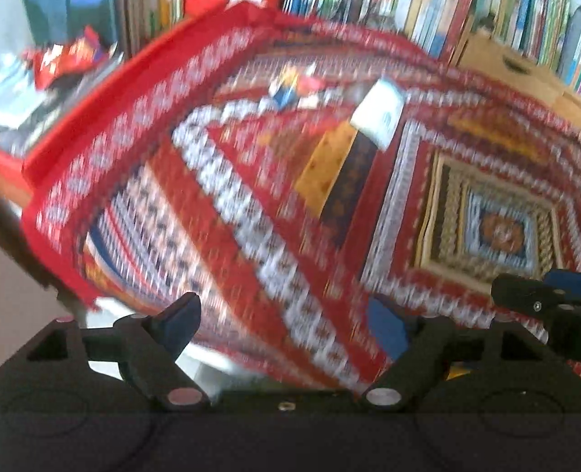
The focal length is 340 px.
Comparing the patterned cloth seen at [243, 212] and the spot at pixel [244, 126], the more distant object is the spot at pixel [244, 126].
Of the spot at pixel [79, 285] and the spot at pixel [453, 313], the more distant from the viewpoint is the spot at pixel [79, 285].
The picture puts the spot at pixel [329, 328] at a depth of 28.5 cm.
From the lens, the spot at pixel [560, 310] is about 11.8 cm away.
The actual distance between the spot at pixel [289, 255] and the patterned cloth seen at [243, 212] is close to 6.5 cm.
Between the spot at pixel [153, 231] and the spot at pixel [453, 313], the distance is 30.1 cm.
